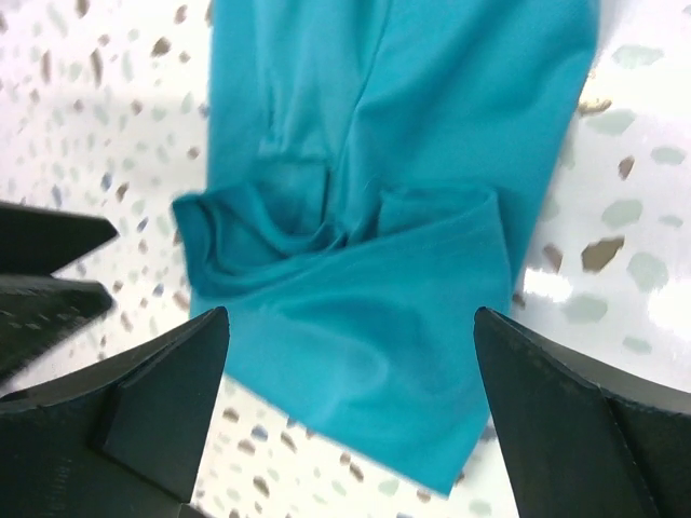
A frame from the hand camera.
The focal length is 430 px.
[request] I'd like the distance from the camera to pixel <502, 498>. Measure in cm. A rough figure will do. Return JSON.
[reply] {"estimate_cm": 25}
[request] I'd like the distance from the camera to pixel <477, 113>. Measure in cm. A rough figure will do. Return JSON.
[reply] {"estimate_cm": 20}
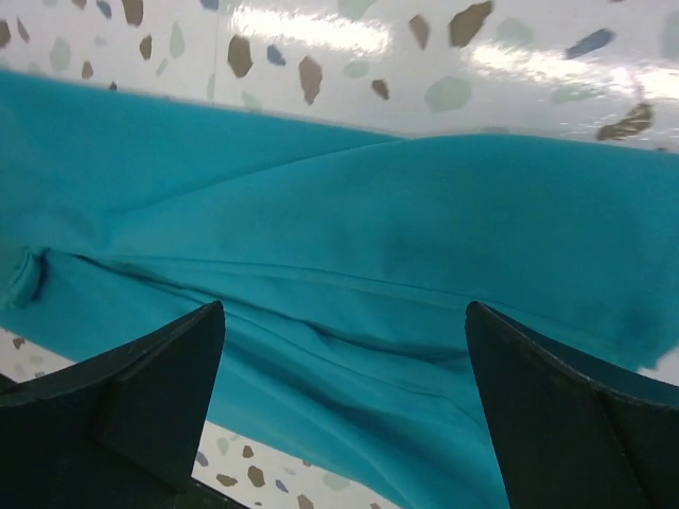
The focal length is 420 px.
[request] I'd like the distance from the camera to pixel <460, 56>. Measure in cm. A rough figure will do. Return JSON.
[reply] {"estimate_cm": 17}
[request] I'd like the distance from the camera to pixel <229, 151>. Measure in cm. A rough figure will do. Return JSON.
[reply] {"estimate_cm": 22}
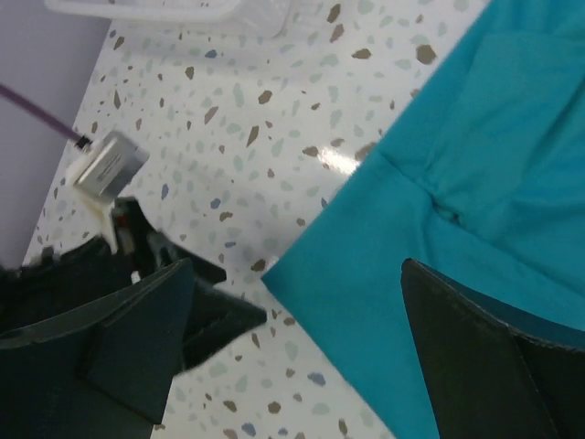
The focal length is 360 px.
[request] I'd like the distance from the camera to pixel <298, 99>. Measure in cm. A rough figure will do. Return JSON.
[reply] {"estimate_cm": 38}
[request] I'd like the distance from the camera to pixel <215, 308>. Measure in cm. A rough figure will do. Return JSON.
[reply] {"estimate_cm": 26}
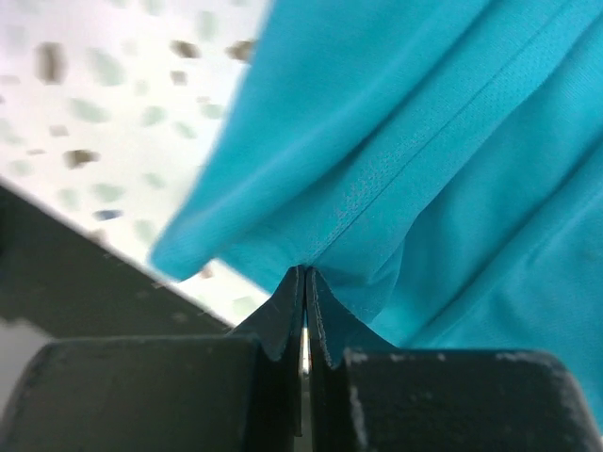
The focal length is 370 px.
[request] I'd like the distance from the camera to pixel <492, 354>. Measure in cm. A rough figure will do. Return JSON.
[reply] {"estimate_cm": 3}
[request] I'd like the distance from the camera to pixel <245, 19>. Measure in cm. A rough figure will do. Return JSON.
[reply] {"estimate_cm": 14}
